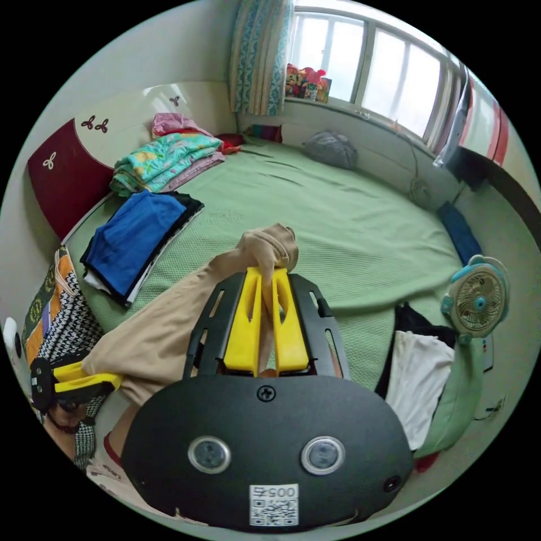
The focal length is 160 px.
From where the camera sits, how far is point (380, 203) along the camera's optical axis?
74.1 centimetres

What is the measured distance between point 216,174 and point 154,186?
0.328 meters

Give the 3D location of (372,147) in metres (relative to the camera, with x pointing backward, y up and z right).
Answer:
(-0.876, 1.026, 0.817)

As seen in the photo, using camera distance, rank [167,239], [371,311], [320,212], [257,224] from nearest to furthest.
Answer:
[371,311]
[167,239]
[257,224]
[320,212]

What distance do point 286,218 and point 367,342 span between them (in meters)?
0.451

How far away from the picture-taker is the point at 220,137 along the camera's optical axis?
0.951 m

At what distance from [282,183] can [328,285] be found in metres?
0.550

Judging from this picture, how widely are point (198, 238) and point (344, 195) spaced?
2.371 ft

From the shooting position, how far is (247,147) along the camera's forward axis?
3.248 ft

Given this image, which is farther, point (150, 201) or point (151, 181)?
point (151, 181)

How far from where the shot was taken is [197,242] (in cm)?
42.9

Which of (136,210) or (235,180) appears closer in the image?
(136,210)

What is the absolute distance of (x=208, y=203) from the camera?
55.1cm

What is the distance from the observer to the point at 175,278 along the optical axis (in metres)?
0.366

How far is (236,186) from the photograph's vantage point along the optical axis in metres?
0.643

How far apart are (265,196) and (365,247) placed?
430mm

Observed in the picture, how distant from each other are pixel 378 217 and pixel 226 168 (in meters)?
0.859

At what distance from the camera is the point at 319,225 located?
525 mm

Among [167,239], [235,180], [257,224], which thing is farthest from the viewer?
[235,180]

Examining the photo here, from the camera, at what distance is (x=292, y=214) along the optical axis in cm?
54.4

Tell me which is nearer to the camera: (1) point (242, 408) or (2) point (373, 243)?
(1) point (242, 408)

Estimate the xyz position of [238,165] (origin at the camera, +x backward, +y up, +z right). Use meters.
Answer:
(-0.795, 0.642, -0.199)

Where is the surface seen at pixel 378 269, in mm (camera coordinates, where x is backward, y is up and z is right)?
(-444, 16, 346)
